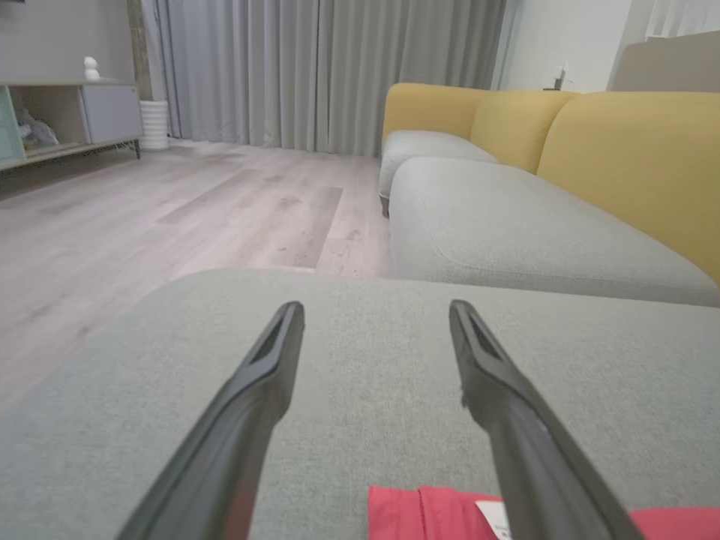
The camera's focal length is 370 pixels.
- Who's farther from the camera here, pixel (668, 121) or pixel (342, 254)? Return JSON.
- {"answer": "pixel (342, 254)"}
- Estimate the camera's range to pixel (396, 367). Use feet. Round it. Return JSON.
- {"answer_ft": 1}
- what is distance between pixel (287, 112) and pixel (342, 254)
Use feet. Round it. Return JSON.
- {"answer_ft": 8}
